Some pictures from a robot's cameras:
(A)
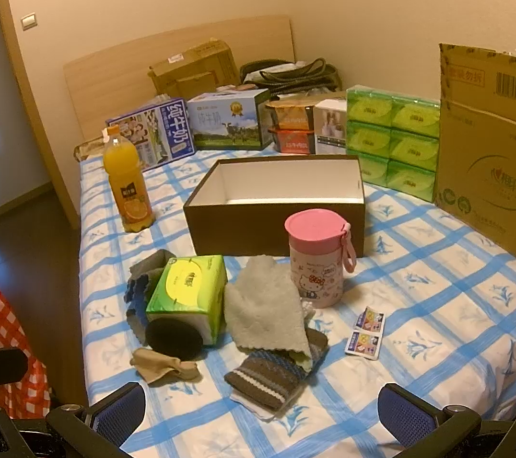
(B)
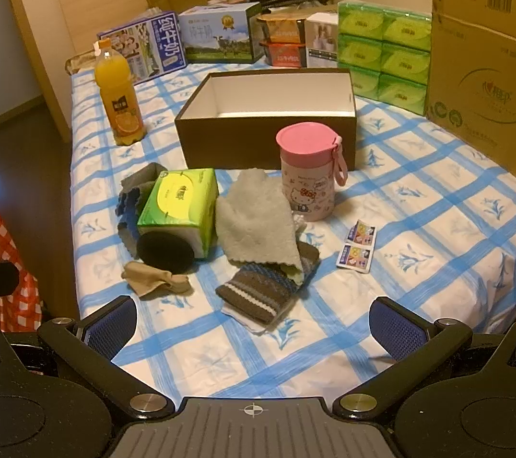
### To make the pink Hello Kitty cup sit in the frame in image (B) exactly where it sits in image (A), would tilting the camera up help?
yes

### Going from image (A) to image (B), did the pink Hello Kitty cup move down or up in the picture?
up

